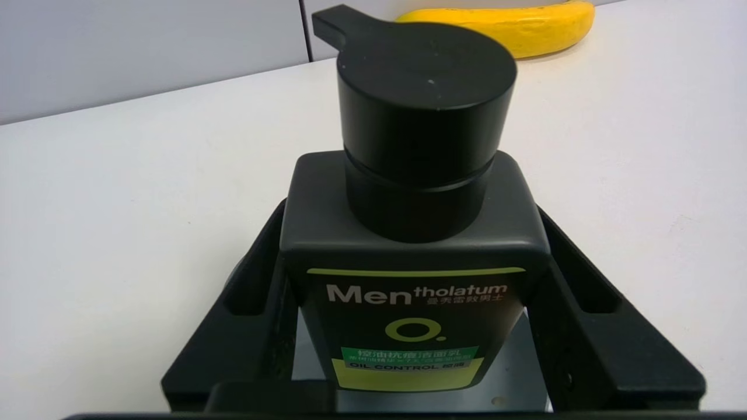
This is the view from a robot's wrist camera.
camera depth of the black Mentholatum face-wash bottle - 84 millimeters
the black Mentholatum face-wash bottle grasp width - 62 millimeters
depth reading for the bottle label - 104 millimeters
